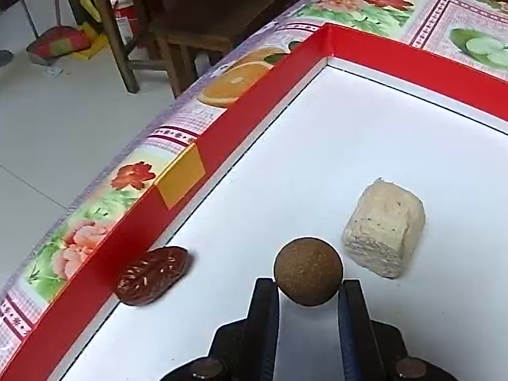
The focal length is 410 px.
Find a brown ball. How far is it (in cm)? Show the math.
Position in the image: (309, 271)
Opposite edges: (293, 239), (325, 303)
Span in the image = sqrt((325 - 293)^2 + (303 - 239)^2) = 72 px
True span ≈ 2.2 cm
Depth = focal length * true span / span in the image = 410 * 2.2 / 72 = 12.5 cm
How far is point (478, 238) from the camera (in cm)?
16.2
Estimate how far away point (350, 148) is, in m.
0.20
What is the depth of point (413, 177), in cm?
18.3
